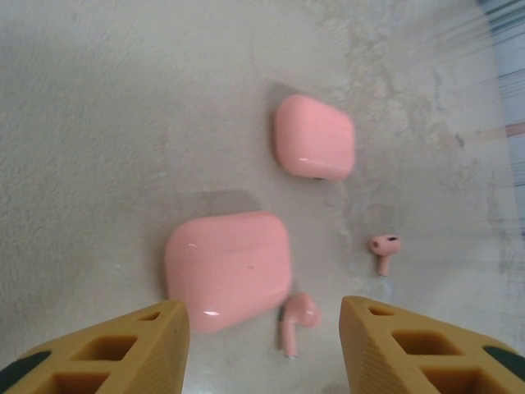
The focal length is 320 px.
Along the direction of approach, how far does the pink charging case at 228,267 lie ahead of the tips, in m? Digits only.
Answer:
0.030
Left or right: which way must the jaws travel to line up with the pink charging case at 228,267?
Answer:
left
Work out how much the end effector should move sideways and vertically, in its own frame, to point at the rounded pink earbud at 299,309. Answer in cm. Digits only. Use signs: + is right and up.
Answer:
(1.9, -5.2)
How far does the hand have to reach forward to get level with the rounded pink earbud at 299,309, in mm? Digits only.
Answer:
51
